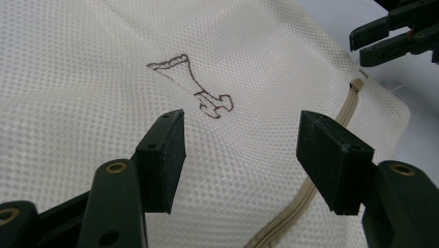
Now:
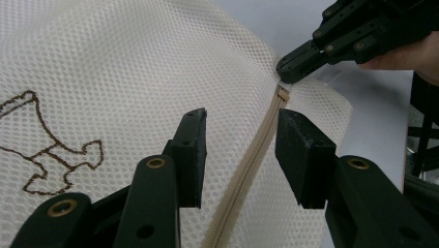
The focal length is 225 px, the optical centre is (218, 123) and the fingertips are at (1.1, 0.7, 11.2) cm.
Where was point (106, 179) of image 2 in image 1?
[238, 119]
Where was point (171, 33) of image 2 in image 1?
[271, 30]
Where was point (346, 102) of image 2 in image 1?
[405, 108]
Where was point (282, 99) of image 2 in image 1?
[356, 90]
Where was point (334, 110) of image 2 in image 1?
[395, 113]
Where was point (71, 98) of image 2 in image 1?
[209, 64]
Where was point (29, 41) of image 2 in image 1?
[181, 23]
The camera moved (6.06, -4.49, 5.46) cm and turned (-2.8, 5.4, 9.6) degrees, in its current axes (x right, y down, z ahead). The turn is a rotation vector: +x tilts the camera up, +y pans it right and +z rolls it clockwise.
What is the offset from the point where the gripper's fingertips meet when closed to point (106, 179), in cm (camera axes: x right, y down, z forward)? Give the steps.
In image 1: (238, 119)
Lens distortion: small
Without the rotation = (238, 119) rotated by (2.8, -5.4, -9.6) degrees = (215, 107)
Disparity in x = 215 − 106 = 109 px
Pixels from centre = 215 − 218 = -3 px
Depth = (focal length × move right − pixels from centre × move ahead) / disparity = (225 × 6.06 − (-3) × 5.46) / 109 = (1363.5 − (-16.38)) / 109 = 1379.88 / 109 = 12.7 cm
Right of the camera = (x − centre x) × depth / focal length = (106 − 218) × 12.7 / 225 = -6.3 cm
Down from the camera = (y − centre y) × depth / focal length = (179 − 123) × 12.7 / 225 = 3.2 cm
From the fingertips = (right, down, depth) − fingertips = (-6.3, 3.2, 12.7) − (1.1, 0.7, 11.2) = (-7.4, 2.5, 1.5) cm
Between the fingers? no
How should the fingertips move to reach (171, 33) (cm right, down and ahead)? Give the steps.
In image 1: (271, 30)
Lens distortion: small
Without the rotation = (271, 30) rotated by (2.8, -5.4, -9.6) degrees = (233, 12)
Disparity in x = 233 − 171 = 62 px
Pixels from centre = 233 − 218 = 15 px
Depth = (focal length × move right − pixels from centre × move ahead) / disparity = (225 × 6.06 − 15 × 5.46) / 62 = (1363.5 − 81.9) / 62 = 1281.6 / 62 = 20.7 cm
Right of the camera = (x − centre x) × depth / focal length = (171 − 218) × 20.7 / 225 = -4.3 cm
Down from the camera = (y − centre y) × depth / focal length = (33 − 123) × 20.7 / 225 = -8.3 cm
From the fingertips = (right, down, depth) − fingertips = (-4.3, -8.3, 20.7) − (1.1, 0.7, 11.2) = (-5.4, -9.0, 9.5) cm
Between the fingers? no
